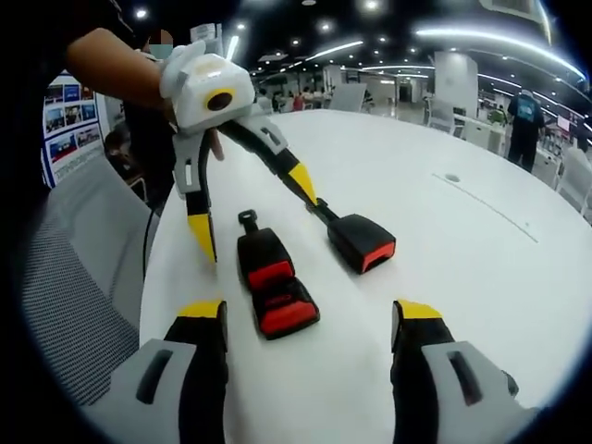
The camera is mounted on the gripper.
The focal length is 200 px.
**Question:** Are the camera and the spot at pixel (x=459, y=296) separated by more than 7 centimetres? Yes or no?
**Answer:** Yes

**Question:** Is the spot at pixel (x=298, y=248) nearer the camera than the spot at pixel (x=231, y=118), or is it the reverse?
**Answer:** spot at pixel (x=231, y=118)

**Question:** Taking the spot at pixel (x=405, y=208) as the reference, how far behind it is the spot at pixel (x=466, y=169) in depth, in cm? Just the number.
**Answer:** 11.3

